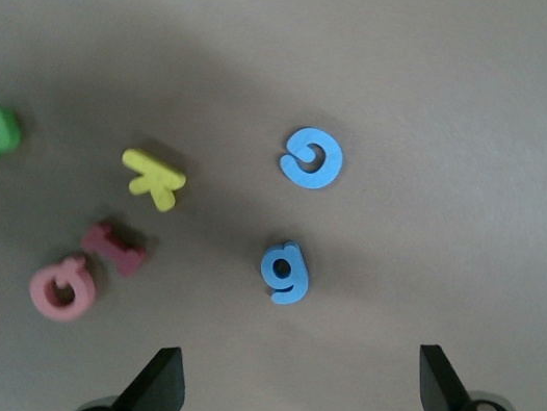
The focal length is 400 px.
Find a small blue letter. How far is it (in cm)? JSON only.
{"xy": [306, 137], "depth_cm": 21.3}
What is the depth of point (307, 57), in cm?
21.3
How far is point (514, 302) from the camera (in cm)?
23.7
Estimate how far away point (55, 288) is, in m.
0.234
